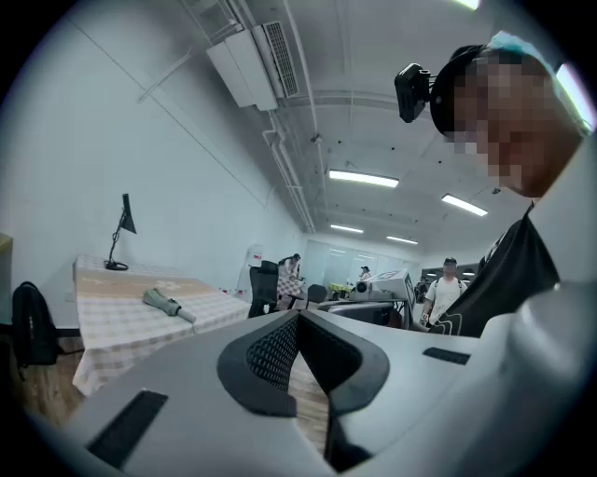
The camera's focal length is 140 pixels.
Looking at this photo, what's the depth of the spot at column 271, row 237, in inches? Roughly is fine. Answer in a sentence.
The spot at column 271, row 237 appears at a camera distance of 131 in.

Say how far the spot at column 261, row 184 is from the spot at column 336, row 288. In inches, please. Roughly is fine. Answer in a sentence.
Measured in 3D, the distance from the spot at column 261, row 184 to the spot at column 336, row 288 is 153 in.

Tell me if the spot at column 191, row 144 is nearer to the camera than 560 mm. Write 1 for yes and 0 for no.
0

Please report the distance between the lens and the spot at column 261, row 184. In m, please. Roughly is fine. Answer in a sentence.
From the lens, the spot at column 261, row 184 is about 2.56 m away.

